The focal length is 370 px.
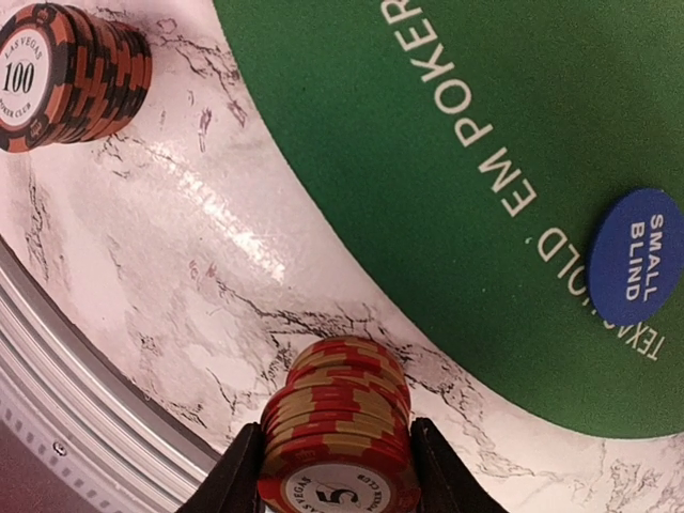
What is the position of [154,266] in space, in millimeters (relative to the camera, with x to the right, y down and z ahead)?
(-60, 4, 114)

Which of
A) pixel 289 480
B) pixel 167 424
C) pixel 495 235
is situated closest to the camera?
pixel 289 480

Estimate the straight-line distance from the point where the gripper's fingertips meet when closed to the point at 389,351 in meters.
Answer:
0.034

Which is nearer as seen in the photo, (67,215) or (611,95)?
(611,95)

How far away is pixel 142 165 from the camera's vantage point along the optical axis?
0.342 feet

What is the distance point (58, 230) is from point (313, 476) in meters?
0.123

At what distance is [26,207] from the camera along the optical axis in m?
0.112

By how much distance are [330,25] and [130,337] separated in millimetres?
126

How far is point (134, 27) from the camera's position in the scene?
91mm

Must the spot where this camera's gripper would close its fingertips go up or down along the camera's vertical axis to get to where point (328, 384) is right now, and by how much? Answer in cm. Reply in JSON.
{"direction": "up", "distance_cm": 1.9}

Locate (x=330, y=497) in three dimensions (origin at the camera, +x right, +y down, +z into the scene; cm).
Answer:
(-0.1, 5.9, 7.5)

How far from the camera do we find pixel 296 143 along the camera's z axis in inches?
3.83

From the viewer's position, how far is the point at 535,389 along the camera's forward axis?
0.373ft

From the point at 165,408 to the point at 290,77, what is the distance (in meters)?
0.132

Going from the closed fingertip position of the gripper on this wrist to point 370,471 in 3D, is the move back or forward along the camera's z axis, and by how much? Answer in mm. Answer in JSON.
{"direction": "back", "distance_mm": 22}

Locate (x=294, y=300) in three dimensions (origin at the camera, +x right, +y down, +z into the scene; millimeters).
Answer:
(-12, 14, 113)

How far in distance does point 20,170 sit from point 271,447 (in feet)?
0.457

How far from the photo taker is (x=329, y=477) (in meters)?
0.073

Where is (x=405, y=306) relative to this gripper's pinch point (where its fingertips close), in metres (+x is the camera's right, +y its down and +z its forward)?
(0.020, -0.036, 0.015)

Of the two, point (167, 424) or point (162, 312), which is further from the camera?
point (167, 424)

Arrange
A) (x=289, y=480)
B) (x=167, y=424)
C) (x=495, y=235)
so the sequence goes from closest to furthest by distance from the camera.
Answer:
1. (x=289, y=480)
2. (x=495, y=235)
3. (x=167, y=424)

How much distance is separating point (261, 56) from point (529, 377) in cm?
13.5

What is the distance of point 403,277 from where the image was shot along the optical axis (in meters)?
0.106

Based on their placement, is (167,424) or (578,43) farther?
(167,424)

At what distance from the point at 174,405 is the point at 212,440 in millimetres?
22

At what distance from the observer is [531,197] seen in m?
0.096

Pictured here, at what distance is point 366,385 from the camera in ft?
0.305
